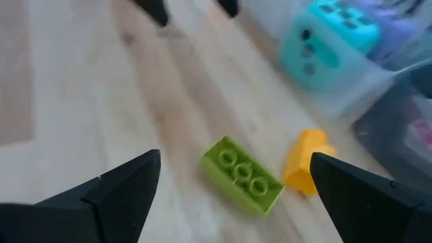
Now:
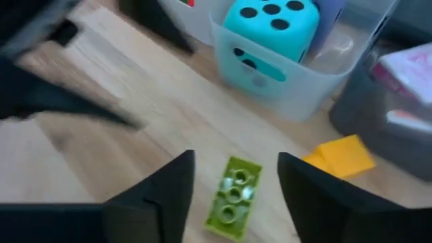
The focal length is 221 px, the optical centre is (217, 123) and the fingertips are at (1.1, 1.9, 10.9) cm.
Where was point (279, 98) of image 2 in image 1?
[322, 90]
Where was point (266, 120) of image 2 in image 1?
[303, 107]
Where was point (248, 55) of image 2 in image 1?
[315, 37]
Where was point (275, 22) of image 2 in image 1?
[345, 23]
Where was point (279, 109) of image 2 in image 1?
[318, 100]
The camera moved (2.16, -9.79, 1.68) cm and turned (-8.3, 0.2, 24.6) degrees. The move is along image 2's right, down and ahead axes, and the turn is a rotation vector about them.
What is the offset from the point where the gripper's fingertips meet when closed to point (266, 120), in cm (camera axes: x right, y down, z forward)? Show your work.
In image 1: (303, 107)
Lens distortion: small
With the camera's turn undone = (303, 107) rotated by (8.3, -0.2, -24.6) degrees = (283, 40)
Shift in y = 40 - 120 = -80 px
Pixels from centre = 40 - 123 = -83 px
Depth = (focal length * move down - pixels from centre * move ahead) / shift = (221 * (-9.79) - (-83) * 1.68) / (-80) = (-2163.59 - (-139.44)) / (-80) = -2024.15 / (-80) = 25.3 cm
Right of the camera = (x - centre x) * depth / focal length = (266 - 217) * 25.3 / 221 = 5.6 cm
Down from the camera = (y - centre y) * depth / focal length = (120 - 123) * 25.3 / 221 = -0.3 cm
From the fingertips = (right, down, depth) - fingertips = (5.6, -0.3, 25.3) - (1.1, 1.9, 10.9) = (4.5, -2.2, 14.4) cm
Is that point where the fingertips would close? no
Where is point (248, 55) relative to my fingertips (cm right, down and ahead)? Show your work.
In image 1: (315, 37)
Lens distortion: small
With the camera's turn undone = (315, 37) rotated by (8.3, -0.2, -24.6) degrees = (267, -38)
Shift in y = -38 - 55 = -93 px
Pixels from centre = -38 - 123 = -161 px
Depth = (focal length * move down - pixels from centre * move ahead) / shift = (221 * (-9.79) - (-161) * 1.68) / (-93) = (-2163.59 - (-270.48)) / (-93) = -1893.11 / (-93) = 20.4 cm
Right of the camera = (x - centre x) * depth / focal length = (248 - 217) * 20.4 / 221 = 2.9 cm
Down from the camera = (y - centre y) * depth / focal length = (55 - 123) * 20.4 / 221 = -6.3 cm
From the fingertips = (right, down, depth) - fingertips = (2.9, -6.3, 20.4) - (1.1, 1.9, 10.9) = (1.8, -8.2, 9.5) cm
Is that point where the fingertips would close? no
